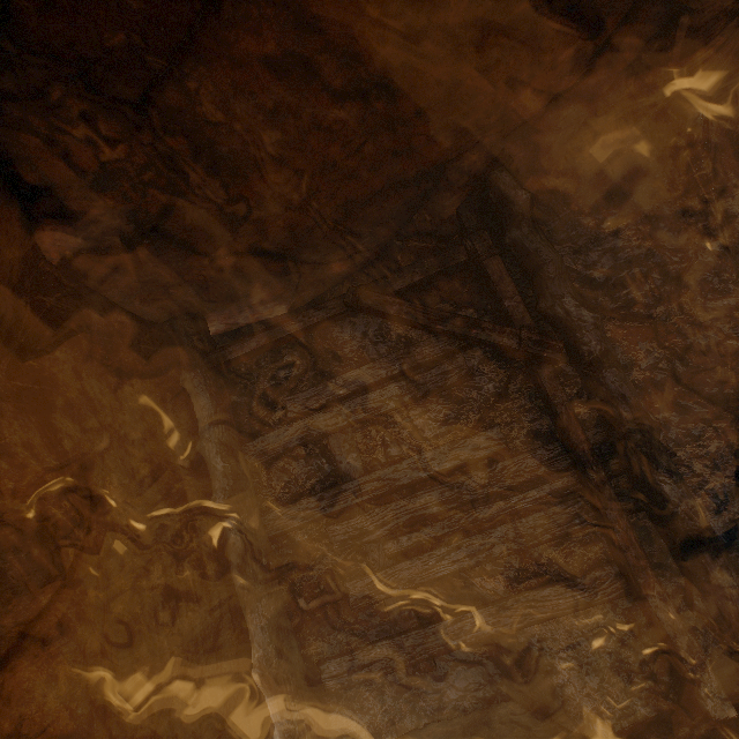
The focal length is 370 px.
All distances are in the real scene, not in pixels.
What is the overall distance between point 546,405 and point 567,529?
1033 mm

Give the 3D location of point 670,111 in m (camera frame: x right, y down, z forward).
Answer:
(2.51, -2.15, 3.08)

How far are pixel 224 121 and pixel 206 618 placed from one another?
139 inches

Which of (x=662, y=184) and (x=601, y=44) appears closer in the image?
(x=601, y=44)

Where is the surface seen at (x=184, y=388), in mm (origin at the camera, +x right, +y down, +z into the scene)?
(-1935, 199, 3857)

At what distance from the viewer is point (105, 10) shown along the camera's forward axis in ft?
5.01

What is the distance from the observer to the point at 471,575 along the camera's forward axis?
3.27 m

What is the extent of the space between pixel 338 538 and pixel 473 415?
1.74 meters

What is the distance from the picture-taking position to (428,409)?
3.73 m

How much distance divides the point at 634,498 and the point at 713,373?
1616 mm

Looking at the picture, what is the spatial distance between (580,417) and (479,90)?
9.83ft

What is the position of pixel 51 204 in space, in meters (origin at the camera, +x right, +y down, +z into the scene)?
(-1.93, -1.00, 2.24)

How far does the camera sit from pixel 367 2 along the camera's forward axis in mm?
1801

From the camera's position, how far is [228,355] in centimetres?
369

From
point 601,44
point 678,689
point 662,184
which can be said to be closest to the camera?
point 601,44

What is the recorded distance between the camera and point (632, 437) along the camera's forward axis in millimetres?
2859

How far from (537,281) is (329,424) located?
91.6 inches

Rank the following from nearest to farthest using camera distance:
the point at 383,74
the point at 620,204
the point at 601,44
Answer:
the point at 383,74
the point at 601,44
the point at 620,204

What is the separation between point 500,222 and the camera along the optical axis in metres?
3.51

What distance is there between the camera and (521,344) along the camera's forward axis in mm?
3031

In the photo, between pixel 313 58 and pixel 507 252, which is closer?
pixel 313 58

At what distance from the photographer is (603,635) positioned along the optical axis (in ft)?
9.68

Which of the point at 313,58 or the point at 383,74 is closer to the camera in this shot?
the point at 313,58
